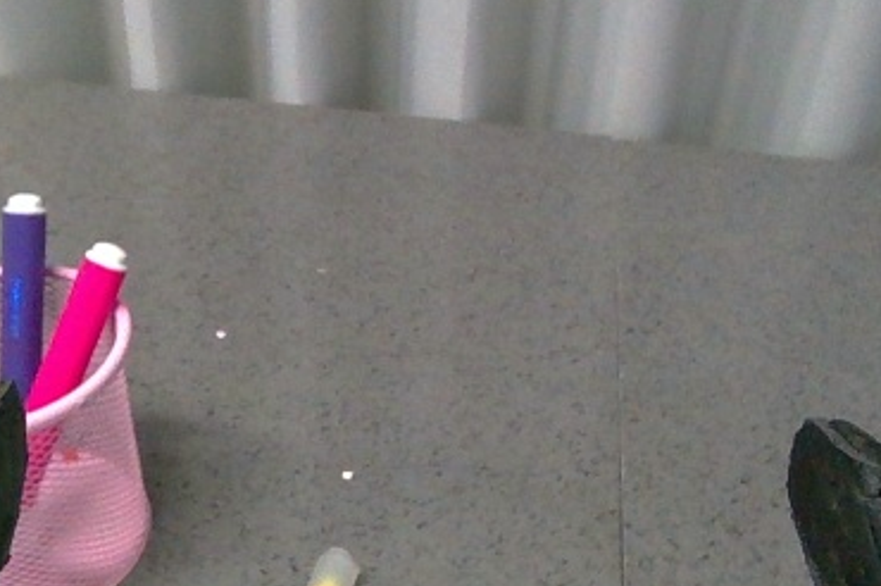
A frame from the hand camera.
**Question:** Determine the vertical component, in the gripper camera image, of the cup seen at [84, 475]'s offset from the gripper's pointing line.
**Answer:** That's 0.157 meters down, gripper frame.

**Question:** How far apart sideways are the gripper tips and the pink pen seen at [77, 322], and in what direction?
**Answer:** 0.094 meters to the left, roughly.

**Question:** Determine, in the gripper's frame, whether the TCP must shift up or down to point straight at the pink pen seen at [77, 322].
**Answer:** For pointing at the pink pen seen at [77, 322], the required vertical shift in the tool frame is down.

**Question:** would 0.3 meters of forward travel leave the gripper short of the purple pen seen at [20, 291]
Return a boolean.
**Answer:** False

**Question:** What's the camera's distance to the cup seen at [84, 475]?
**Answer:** Close to 0.310 meters.

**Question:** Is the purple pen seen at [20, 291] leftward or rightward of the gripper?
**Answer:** From what I can see, left.

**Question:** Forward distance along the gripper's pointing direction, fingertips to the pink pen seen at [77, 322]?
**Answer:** Approx. 0.182 meters.

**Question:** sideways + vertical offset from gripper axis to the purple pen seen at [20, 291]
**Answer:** Move 0.118 meters to the left and 0.117 meters down.

